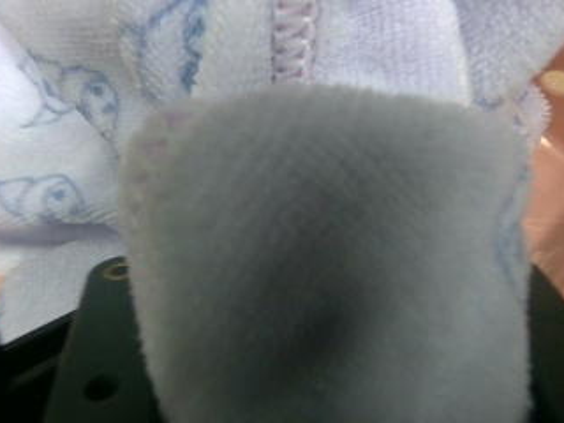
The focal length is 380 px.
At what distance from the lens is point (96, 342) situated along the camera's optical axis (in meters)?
0.062

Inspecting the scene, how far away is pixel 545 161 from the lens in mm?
130

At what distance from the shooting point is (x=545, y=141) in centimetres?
13.1

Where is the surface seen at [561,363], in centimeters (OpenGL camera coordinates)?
(4.3, -2.4, -6.0)

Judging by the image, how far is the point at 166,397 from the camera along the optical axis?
2.08 inches

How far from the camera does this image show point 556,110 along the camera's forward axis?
118 mm

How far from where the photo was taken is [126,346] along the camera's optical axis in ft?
0.201

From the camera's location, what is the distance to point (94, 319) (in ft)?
0.218

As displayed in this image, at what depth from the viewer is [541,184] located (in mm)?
131

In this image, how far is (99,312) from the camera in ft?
0.223
